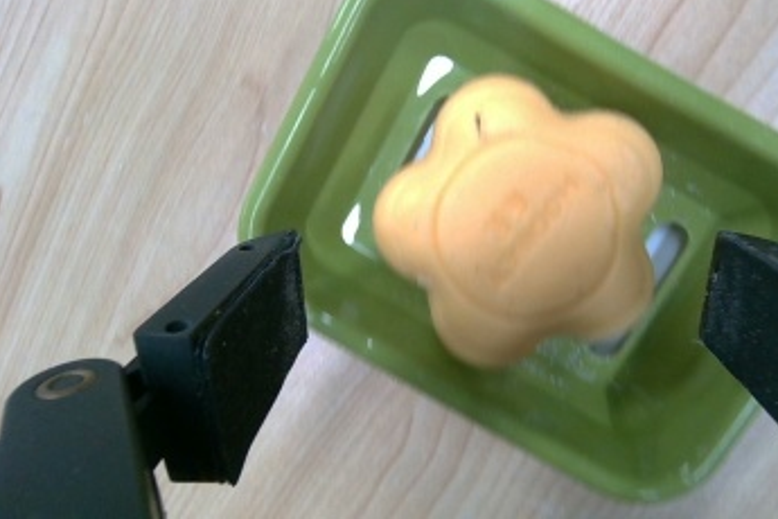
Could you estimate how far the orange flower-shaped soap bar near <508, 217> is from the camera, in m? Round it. around 0.10 m
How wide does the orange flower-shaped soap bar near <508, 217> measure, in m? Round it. around 0.06 m
